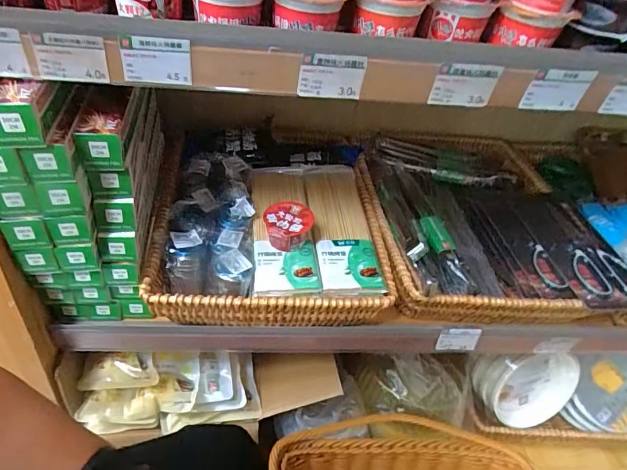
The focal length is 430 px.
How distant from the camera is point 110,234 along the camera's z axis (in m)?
0.477

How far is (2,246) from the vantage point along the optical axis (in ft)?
1.409

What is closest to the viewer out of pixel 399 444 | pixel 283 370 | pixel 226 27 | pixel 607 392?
pixel 226 27

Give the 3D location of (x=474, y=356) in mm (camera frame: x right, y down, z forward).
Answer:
(325, 249, 925)

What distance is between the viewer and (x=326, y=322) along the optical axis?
2.044 ft

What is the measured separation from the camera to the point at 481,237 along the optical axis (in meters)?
0.780

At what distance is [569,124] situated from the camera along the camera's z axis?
3.331 ft

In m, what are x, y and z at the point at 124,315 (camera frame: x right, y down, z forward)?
(-0.270, 0.115, 0.589)

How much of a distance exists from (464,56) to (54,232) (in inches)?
17.66

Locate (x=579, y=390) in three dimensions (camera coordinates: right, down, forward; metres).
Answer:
(0.560, 0.333, 0.988)

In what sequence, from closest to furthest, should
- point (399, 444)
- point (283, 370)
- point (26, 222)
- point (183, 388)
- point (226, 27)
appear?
point (226, 27), point (26, 222), point (399, 444), point (183, 388), point (283, 370)

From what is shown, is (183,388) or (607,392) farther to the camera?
(607,392)

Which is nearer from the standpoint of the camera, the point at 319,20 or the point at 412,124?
the point at 319,20

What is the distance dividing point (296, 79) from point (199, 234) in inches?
11.47

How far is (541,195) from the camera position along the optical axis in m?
0.817

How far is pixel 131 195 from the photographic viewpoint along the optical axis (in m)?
0.458

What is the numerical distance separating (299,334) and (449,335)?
224 millimetres

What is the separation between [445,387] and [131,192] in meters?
0.668

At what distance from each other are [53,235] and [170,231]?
15.9 centimetres

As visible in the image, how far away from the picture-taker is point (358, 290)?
57.8cm

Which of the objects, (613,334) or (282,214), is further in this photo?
(613,334)

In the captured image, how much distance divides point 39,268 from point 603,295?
2.462ft

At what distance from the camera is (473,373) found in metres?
0.931
